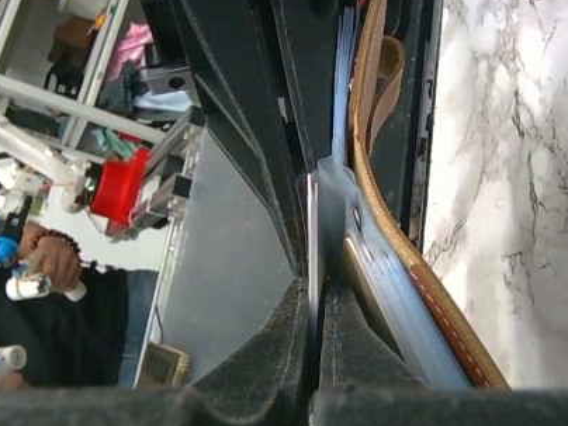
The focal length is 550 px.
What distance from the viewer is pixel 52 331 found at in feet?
3.519

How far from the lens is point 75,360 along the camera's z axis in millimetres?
1061

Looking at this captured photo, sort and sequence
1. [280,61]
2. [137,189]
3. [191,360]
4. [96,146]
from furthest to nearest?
[96,146]
[137,189]
[191,360]
[280,61]

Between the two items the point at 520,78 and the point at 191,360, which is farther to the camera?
the point at 191,360

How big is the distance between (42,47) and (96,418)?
2522mm

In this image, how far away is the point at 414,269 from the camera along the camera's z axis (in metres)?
0.132

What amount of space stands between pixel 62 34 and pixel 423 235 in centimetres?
228.9

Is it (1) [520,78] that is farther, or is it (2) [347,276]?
(1) [520,78]

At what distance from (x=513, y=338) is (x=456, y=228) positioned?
74 millimetres

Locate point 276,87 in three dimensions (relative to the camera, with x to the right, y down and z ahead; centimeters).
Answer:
(-0.2, -3.6, 16.2)

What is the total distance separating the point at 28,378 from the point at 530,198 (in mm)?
1003

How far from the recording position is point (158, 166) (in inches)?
40.12

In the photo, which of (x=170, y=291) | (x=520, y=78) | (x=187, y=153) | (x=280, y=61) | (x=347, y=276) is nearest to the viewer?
(x=347, y=276)

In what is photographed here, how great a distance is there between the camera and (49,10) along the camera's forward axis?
2268 millimetres

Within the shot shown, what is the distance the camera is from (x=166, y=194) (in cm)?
85.9

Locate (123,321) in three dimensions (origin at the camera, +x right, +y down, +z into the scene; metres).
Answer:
(-0.317, 0.216, 1.133)

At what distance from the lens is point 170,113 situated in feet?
6.847

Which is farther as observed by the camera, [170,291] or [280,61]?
[170,291]

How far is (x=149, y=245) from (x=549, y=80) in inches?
40.75

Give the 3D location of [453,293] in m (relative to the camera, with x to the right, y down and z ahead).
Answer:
(0.089, 0.042, 0.280)

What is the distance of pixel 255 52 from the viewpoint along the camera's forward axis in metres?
0.155

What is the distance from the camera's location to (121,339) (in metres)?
1.115

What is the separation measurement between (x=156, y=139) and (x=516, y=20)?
1.883 metres
